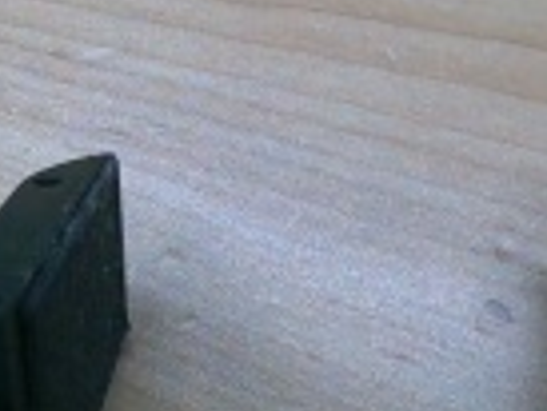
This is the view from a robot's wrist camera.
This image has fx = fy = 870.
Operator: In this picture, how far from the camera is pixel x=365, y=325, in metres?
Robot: 0.107 m
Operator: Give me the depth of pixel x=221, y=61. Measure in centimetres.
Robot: 12.6 cm
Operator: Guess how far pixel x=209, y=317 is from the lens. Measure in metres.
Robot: 0.107 m
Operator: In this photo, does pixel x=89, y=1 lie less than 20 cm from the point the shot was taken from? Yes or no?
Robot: yes
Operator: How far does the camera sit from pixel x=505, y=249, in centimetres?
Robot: 11.1 cm
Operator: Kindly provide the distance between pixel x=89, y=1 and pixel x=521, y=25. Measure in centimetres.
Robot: 6.5 cm
